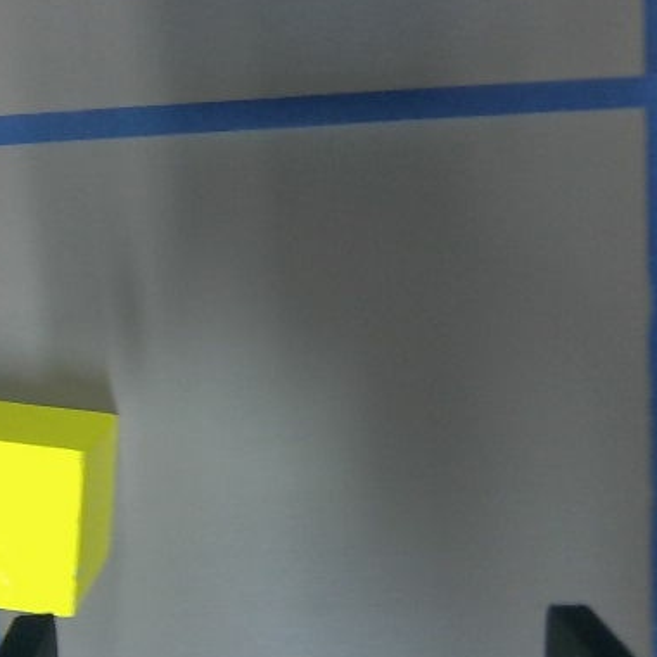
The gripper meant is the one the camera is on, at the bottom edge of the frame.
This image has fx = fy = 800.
Input: How far left or right, up or down, and forward or back must the fingertips move to reach the block?
Output: left by 7.5 centimeters, up by 1.2 centimeters, forward by 6.4 centimeters
